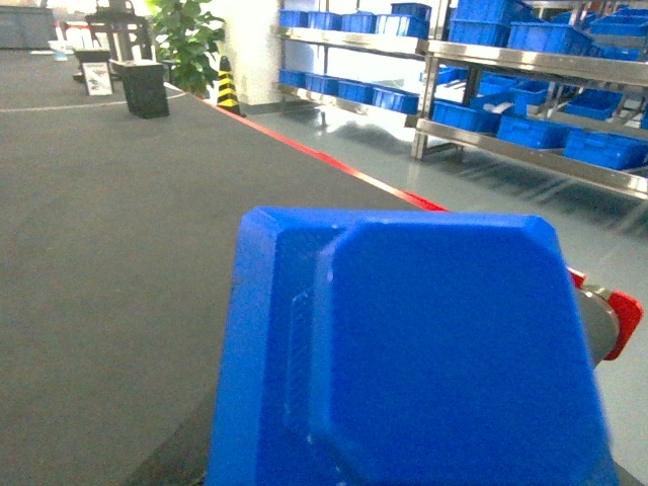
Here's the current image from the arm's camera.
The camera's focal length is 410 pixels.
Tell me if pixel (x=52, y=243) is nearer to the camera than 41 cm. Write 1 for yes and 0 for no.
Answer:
0
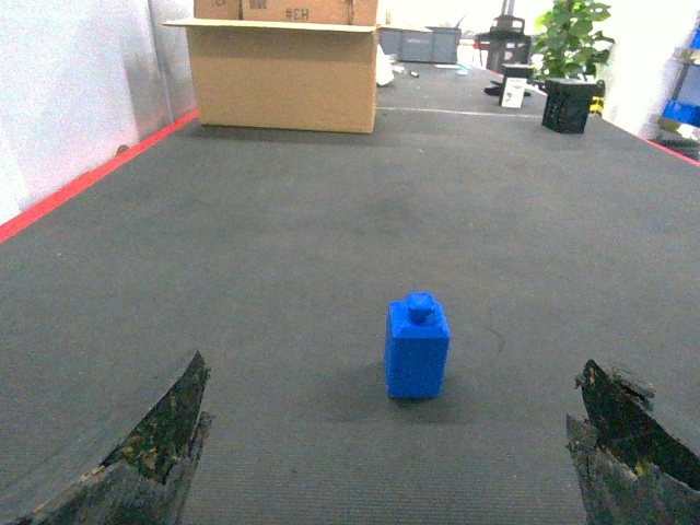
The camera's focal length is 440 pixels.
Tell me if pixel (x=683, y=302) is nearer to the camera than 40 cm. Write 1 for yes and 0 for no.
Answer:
0
